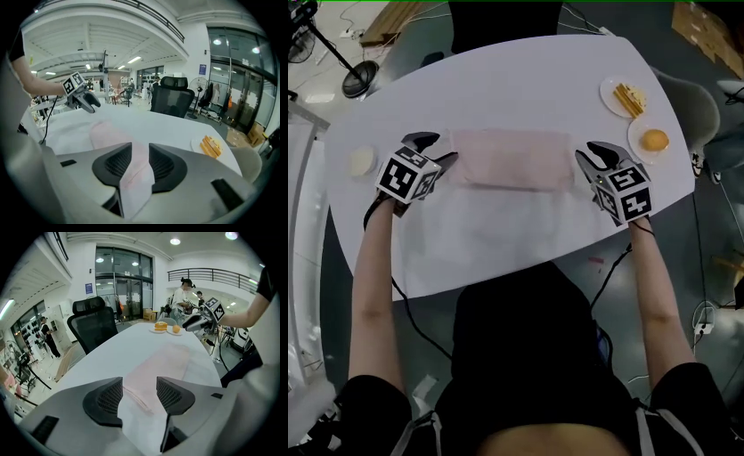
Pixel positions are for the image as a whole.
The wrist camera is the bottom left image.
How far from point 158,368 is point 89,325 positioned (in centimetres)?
74.8

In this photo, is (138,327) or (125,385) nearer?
(125,385)

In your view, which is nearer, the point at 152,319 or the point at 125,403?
the point at 125,403

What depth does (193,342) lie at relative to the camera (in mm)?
420

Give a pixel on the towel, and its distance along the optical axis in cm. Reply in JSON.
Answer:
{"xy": [162, 361], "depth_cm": 28.2}

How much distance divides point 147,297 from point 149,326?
445.9cm

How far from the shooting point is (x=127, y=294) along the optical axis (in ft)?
10.371

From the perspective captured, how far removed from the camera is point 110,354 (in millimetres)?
329

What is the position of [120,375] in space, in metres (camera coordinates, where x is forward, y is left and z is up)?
(0.228, 0.071, -0.119)

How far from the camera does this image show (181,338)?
46.4 cm

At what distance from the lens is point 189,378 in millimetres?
203

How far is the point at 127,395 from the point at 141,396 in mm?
43

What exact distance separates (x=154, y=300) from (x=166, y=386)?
5.218 metres

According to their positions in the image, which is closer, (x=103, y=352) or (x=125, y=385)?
(x=125, y=385)

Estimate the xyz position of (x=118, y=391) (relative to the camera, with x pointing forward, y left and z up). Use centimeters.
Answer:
(8.0, 3.0, -6.9)

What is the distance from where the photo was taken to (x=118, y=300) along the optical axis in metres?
3.015

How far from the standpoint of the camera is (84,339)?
1.861 ft

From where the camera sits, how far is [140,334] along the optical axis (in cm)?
51.9
